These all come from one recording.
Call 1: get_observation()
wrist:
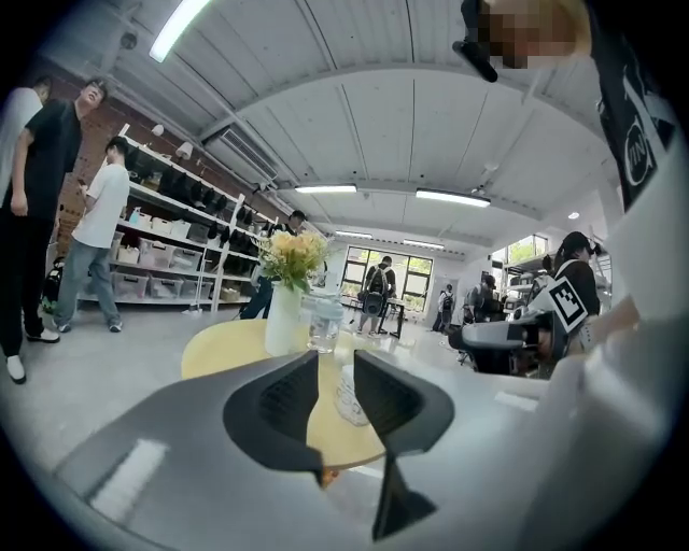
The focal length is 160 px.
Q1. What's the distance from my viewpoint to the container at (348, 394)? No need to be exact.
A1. 0.2 m

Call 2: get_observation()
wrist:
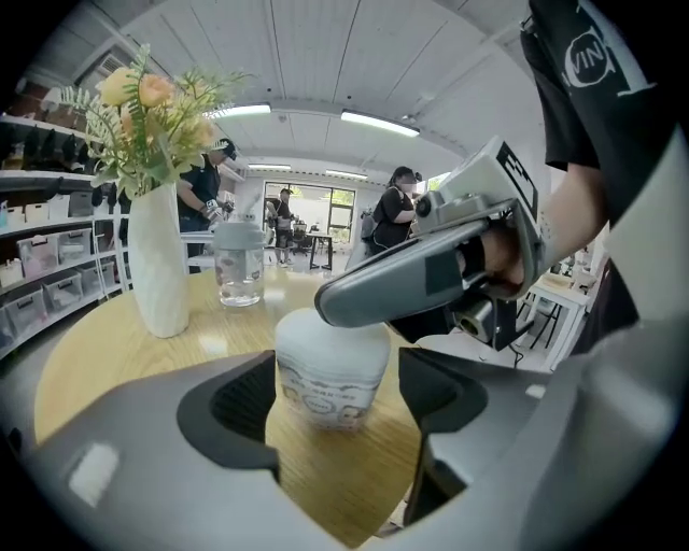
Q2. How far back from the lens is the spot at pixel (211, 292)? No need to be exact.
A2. 0.3 m

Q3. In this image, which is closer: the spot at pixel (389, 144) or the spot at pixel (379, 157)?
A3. The spot at pixel (389, 144)

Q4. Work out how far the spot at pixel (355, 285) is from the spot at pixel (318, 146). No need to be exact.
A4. 4.6 m

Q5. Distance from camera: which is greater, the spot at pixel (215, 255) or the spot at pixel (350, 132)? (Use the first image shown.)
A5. The spot at pixel (215, 255)

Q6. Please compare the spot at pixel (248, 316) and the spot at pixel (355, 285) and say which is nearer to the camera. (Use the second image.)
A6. The spot at pixel (355, 285)

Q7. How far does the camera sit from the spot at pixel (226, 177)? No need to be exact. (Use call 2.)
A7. 4.3 m

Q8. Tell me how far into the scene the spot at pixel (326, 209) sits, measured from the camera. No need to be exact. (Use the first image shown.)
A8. 4.6 m

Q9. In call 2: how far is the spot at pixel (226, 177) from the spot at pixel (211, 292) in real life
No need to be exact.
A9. 6.3 m

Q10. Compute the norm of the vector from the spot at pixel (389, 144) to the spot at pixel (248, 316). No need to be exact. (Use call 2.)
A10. 4.2 m

